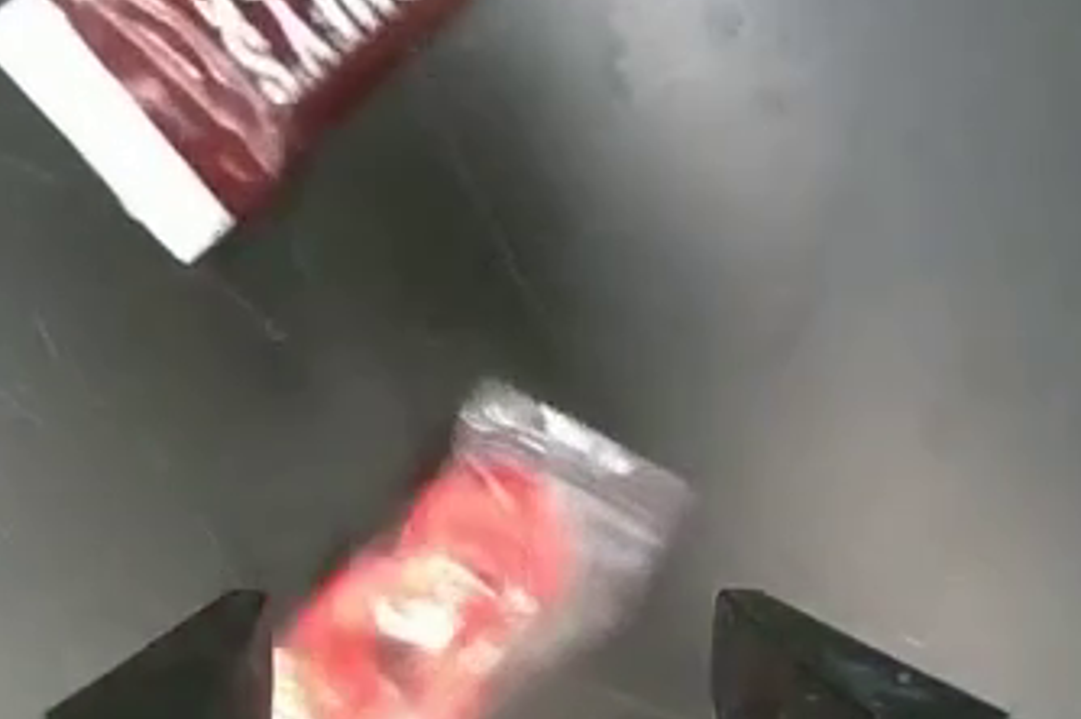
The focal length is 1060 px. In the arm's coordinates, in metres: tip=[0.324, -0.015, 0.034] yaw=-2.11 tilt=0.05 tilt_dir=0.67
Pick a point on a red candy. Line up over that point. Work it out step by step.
Red candy: pixel (438, 623)
Going straight down, the gripper lands at: (484, 543)
Offset right in the image ~ -0.006 m
Offset up in the image ~ -0.010 m
Image right, in the arm's axes = (cos(yaw), sin(yaw)) = (cos(-2.11), sin(-2.11)) = (-0.513, -0.858)
Image up, in the arm's axes = (-sin(yaw), cos(yaw)) = (0.858, -0.513)
Move = offset right * image right + offset up * image up = -0.006 * (-0.513, -0.858) + (-0.010) * (0.858, -0.513) = (-0.006, 0.010) m
Target = tip + move = (0.324, -0.015) + (-0.006, 0.010) = (0.318, -0.005) m
Distance to move = sqrt((-0.006)**2 + 0.010**2) = 0.012 m
Lined up before the move (within 0.02 m)? 0.012 < 0.02, so yes
